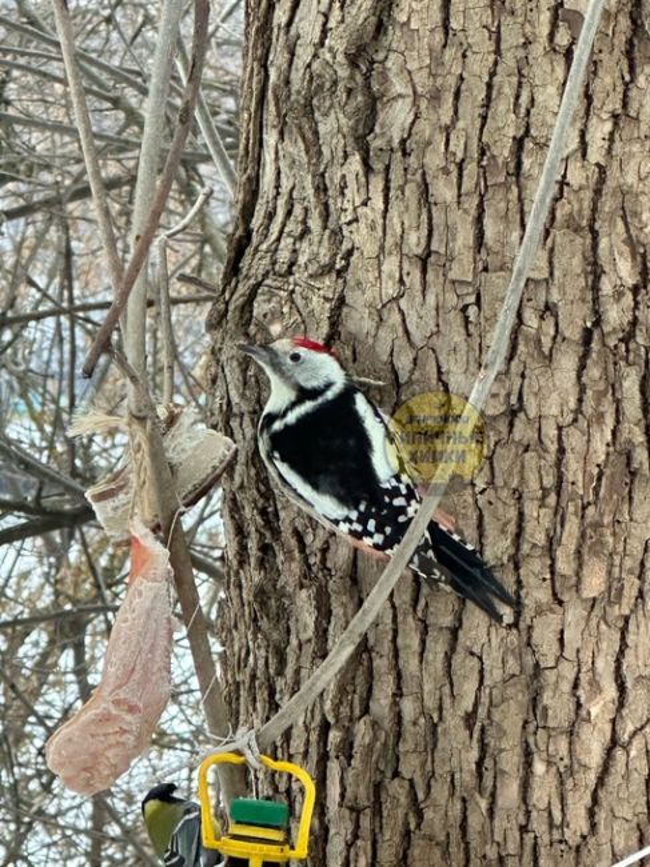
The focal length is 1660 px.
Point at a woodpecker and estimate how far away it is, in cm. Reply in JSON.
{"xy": [354, 468], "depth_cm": 98.3}
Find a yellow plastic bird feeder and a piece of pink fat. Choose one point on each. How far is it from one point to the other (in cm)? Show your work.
Yellow plastic bird feeder: pixel (256, 818), depth: about 86.1 cm
Piece of pink fat: pixel (123, 680), depth: about 90.1 cm
Gap in the image plane: about 9.9 cm
Depth gap = 90.1 - 86.1 = 4.0 cm
Total distance = sqrt(gap in the image plane^2 + depth gap^2) = sqrt(9.9^2 + 4.0^2) = 10.7 cm
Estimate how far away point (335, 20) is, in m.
1.022
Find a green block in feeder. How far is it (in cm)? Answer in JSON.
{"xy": [259, 812], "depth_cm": 86.1}
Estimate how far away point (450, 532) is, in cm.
97.5
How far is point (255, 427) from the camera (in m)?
1.045
